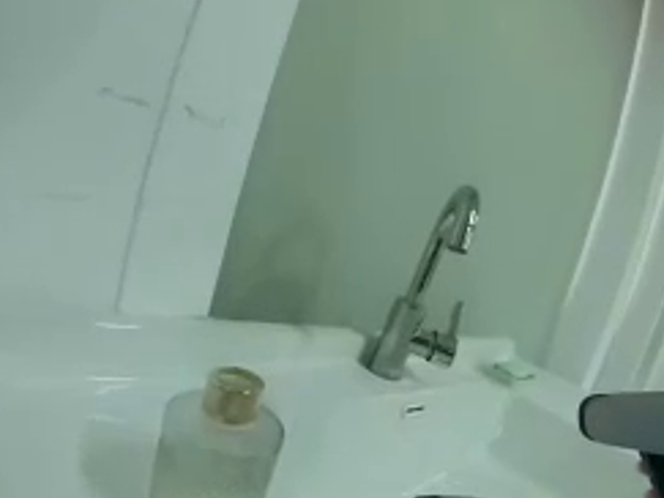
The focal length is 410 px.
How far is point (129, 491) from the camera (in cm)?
23.3
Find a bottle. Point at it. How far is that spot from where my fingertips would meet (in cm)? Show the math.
Where the fingertips would meet: pixel (346, 494), depth: about 11.0 cm
Bottle: pixel (217, 455), depth: about 19.6 cm
Ahead = object depth - fingertip depth = 19.6 - 11.0 = 8.6 cm
Right of the fingertips: about -5.8 cm
Down from the fingertips: about 2.2 cm
Distance = sqrt(ahead^2 + right^2 + down^2) = sqrt(8.6^2 + (-5.8)^2 + 2.2^2) = 10.6 cm
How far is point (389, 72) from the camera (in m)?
0.645
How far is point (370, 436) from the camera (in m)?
0.482
